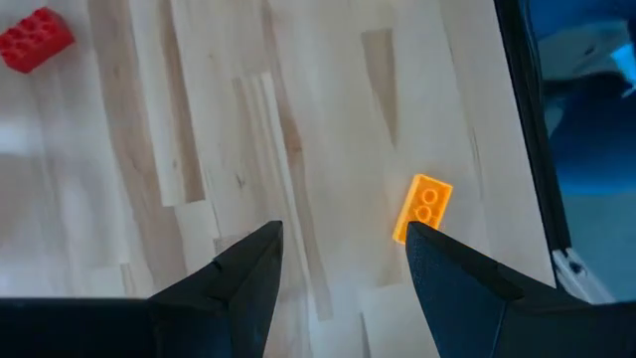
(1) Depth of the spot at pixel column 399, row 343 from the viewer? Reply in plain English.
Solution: The depth of the spot at pixel column 399, row 343 is 31.0 centimetres.
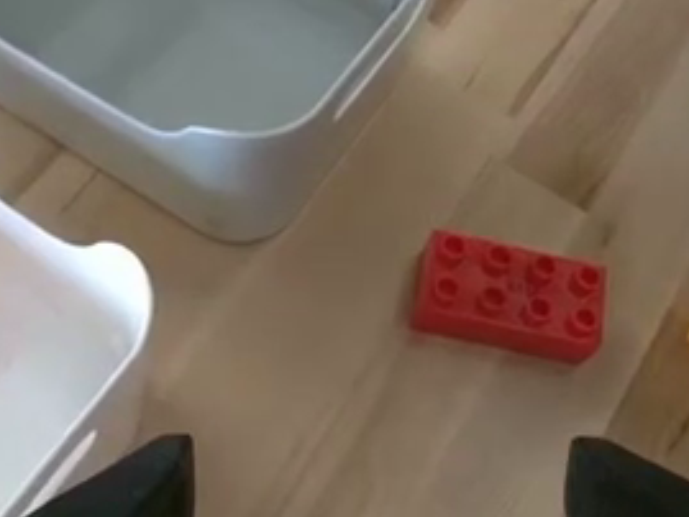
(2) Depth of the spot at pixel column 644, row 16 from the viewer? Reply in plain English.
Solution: The depth of the spot at pixel column 644, row 16 is 37.4 centimetres.
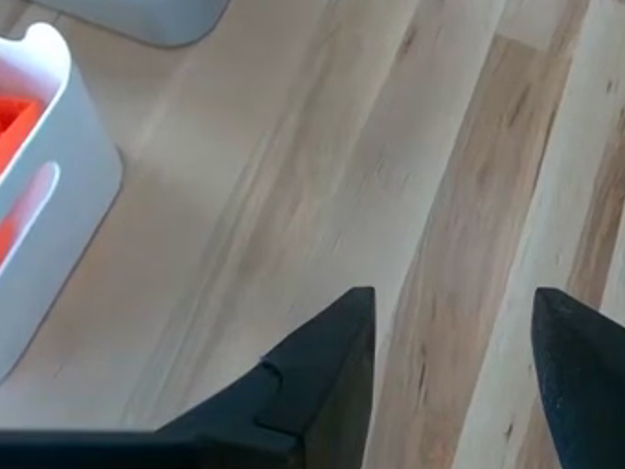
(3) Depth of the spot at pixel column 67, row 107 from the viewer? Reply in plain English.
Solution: The depth of the spot at pixel column 67, row 107 is 21.2 centimetres.
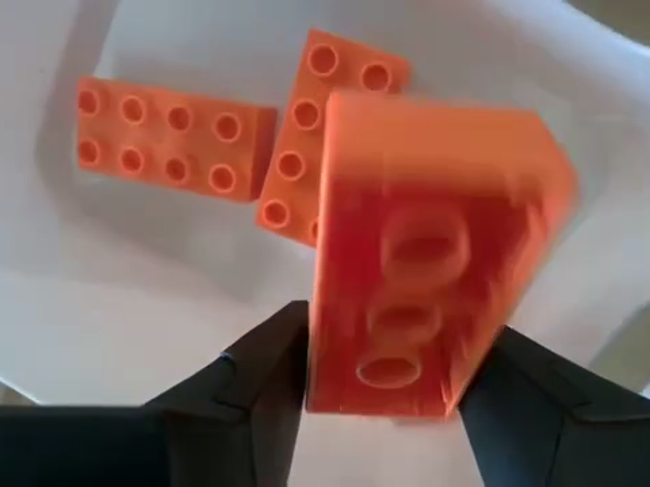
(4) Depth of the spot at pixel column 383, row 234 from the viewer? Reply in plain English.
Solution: The depth of the spot at pixel column 383, row 234 is 6.4 centimetres.
